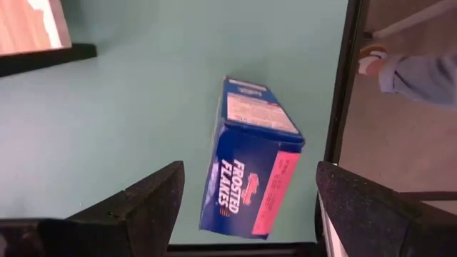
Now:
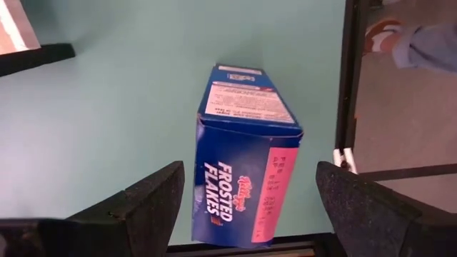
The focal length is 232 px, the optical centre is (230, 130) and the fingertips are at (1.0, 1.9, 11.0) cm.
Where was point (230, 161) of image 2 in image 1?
[243, 160]
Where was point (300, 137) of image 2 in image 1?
[302, 145]
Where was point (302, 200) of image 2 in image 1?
[296, 205]
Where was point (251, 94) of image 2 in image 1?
[261, 106]
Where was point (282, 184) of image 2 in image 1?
[284, 184]
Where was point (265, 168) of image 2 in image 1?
[272, 168]
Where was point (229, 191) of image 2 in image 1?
[239, 186]
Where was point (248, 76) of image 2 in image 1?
[255, 91]
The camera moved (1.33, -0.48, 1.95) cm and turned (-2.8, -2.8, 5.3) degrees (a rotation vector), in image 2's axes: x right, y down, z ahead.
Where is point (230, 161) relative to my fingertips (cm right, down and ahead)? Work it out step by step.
Match in image 1: (243, 160)
Lens distortion: small
Without the rotation = (243, 160) rotated by (2.8, 2.8, -5.3) degrees = (257, 147)
Parallax in x = 257 - 230 = 27 px
Pixels from centre = 257 - 230 = 27 px
Depth = (focal length * move right - pixels from centre * move ahead) / parallax = (232 * 1.33 - 27 * 1.95) / 27 = (308.56 - 52.65) / 27 = 255.91 / 27 = 9.5 cm
Right of the camera = (x - centre x) * depth / focal length = (230 - 230) * 9.5 / 232 = 0.0 cm
Down from the camera = (y - centre y) * depth / focal length = (161 - 130) * 9.5 / 232 = 1.3 cm
From the fingertips = (right, down, depth) - fingertips = (0.0, 1.3, 9.5) - (1.0, 1.9, 11.0) = (-1.0, -0.6, -1.5) cm
Between the fingers? maybe
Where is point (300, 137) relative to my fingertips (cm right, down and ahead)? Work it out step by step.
Match in image 1: (302, 145)
Lens distortion: small
Without the rotation = (302, 145) rotated by (2.8, 2.8, -5.3) degrees = (315, 126)
Parallax in x = 315 - 300 = 15 px
Pixels from centre = 315 - 230 = 85 px
Depth = (focal length * move right - pixels from centre * move ahead) / parallax = (232 * 1.33 - 85 * 1.95) / 15 = (308.56 - 165.75) / 15 = 142.81 / 15 = 9.5 cm
Right of the camera = (x - centre x) * depth / focal length = (300 - 230) * 9.5 / 232 = 2.9 cm
Down from the camera = (y - centre y) * depth / focal length = (137 - 130) * 9.5 / 232 = 0.3 cm
From the fingertips = (right, down, depth) - fingertips = (2.9, 0.3, 9.5) - (1.0, 1.9, 11.0) = (1.9, -1.6, -1.5) cm
Between the fingers? no
